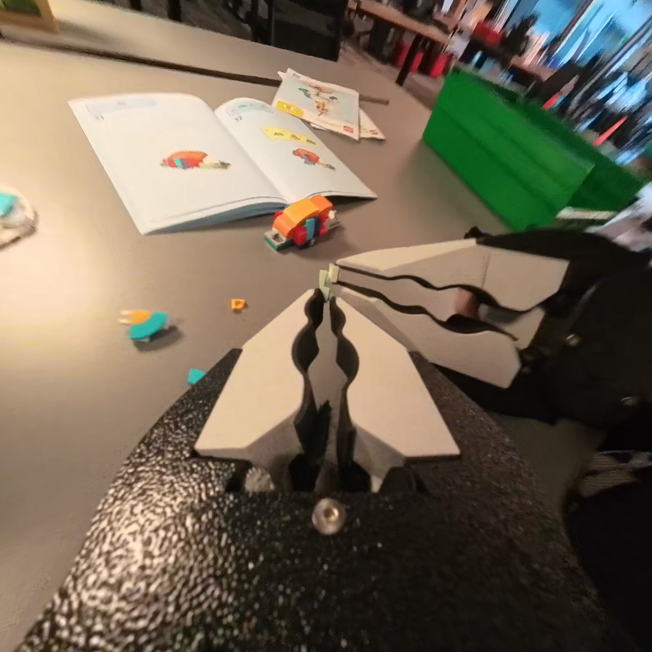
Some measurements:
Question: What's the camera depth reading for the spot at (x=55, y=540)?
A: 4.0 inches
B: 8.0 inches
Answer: A

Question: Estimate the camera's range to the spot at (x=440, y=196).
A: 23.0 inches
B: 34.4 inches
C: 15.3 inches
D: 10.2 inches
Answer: C

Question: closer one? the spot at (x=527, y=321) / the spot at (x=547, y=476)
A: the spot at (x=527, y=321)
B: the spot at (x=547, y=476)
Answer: A

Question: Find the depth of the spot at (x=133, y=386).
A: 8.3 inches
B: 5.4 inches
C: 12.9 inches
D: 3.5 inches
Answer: B

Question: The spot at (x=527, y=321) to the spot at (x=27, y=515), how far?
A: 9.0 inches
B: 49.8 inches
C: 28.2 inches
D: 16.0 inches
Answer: A

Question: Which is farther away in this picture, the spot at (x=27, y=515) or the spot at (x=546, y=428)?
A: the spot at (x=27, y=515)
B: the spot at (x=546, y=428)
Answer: B

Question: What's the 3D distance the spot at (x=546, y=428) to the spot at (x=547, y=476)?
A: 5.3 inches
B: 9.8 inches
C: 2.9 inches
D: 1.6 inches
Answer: D

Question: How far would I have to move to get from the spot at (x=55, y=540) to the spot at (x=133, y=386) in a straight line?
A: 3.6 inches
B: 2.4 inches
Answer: B

